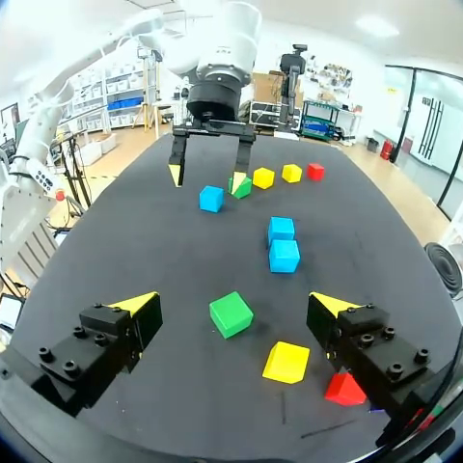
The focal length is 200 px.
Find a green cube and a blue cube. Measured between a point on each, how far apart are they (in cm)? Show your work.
Green cube: pixel (230, 313), depth ≈ 16.9 cm
Blue cube: pixel (284, 250), depth ≈ 23.7 cm
Offset across the image ≈ 7.8 cm
Depth offset = 23.7 − 16.9 = 6.8 cm
Straight-line distance = √(offset across the image² + depth offset²) = √(7.8² + 6.8²) = 10.3 cm
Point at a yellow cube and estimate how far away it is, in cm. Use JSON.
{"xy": [285, 367], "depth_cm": 13.1}
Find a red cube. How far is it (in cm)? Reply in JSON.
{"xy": [315, 171], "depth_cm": 44.3}
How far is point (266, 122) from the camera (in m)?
3.44
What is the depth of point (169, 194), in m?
0.36
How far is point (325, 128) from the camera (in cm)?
373.7
